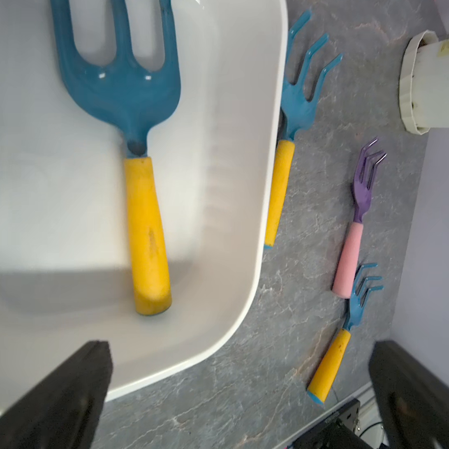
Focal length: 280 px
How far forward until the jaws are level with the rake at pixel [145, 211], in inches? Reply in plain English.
For the fingertips to be even with the rake at pixel [145, 211], the arm must advance 3.7 in.
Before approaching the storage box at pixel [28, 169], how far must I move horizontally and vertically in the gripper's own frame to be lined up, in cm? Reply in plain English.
The in-plane displacement from the gripper axis to the storage box at pixel [28, 169] amounts to 11.5 cm left and 3.2 cm up.
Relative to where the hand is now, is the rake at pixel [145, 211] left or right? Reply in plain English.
With respect to the fingers, the rake at pixel [145, 211] is located on the left.
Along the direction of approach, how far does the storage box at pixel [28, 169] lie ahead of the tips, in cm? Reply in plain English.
Only counting the approach direction, the storage box at pixel [28, 169] is forward of the fingertip plane by 8.3 cm.
